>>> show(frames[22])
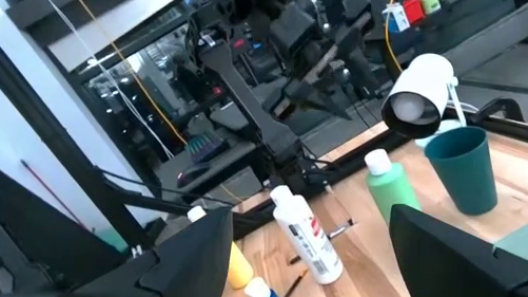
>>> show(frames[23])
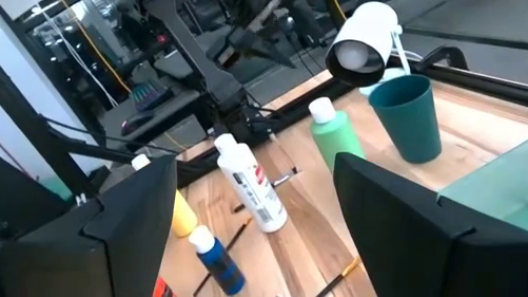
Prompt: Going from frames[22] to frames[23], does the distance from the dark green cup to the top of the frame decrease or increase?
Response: decrease

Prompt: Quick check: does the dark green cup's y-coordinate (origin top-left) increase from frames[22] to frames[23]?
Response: no

